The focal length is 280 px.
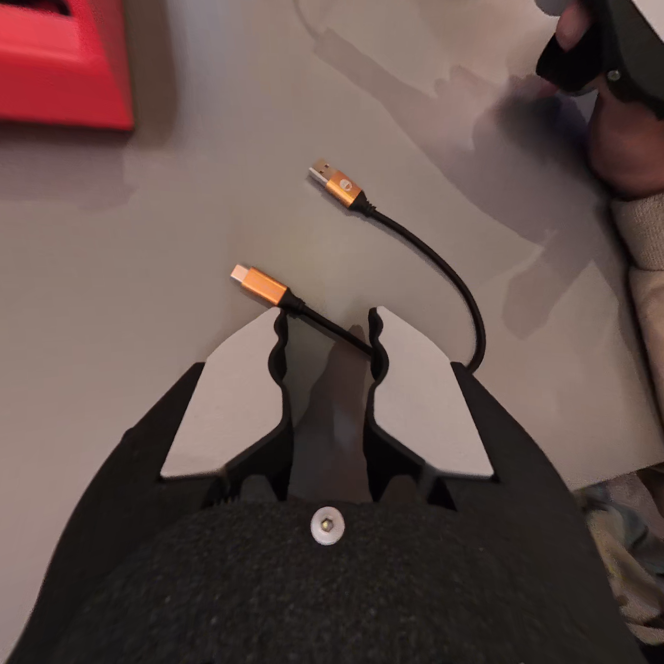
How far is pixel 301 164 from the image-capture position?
157 mm

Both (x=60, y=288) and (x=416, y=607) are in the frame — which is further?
(x=60, y=288)

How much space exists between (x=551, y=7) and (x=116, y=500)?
0.911ft

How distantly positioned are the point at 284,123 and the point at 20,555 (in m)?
0.230

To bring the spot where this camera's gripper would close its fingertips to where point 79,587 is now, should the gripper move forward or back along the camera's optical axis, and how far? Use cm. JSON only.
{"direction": "back", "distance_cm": 9.8}

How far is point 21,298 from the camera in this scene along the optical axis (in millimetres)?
117

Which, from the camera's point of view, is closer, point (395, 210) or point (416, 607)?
point (416, 607)

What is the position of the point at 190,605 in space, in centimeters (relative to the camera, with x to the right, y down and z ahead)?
(-2.1, 4.0, 4.1)

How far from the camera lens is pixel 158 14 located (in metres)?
0.144

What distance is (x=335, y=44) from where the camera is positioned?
0.170 m

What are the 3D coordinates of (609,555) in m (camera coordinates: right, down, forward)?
(0.223, 0.180, 0.224)

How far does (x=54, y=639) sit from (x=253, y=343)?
74 mm

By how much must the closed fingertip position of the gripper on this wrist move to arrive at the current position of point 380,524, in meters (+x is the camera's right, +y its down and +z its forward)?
(0.010, 0.044, -0.094)

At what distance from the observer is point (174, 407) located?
0.076m

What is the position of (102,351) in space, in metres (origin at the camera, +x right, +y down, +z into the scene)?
(-0.102, 0.009, 0.123)

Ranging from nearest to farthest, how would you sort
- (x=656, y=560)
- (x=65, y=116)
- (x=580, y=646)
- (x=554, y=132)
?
(x=580, y=646) < (x=65, y=116) < (x=554, y=132) < (x=656, y=560)

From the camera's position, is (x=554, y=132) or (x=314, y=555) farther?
(x=554, y=132)

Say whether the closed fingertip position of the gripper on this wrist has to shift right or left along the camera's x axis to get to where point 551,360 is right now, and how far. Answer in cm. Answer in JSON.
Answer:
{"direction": "right", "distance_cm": 15.1}

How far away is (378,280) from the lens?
16.2 cm

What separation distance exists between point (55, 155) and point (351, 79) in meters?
0.162

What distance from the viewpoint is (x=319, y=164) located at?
0.155 meters

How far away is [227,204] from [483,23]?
239mm

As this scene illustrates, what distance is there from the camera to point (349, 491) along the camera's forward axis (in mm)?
145

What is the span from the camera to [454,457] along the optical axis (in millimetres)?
64

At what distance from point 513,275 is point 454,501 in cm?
18.0

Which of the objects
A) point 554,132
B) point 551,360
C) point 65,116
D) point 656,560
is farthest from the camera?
point 656,560

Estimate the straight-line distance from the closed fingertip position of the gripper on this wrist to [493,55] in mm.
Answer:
236
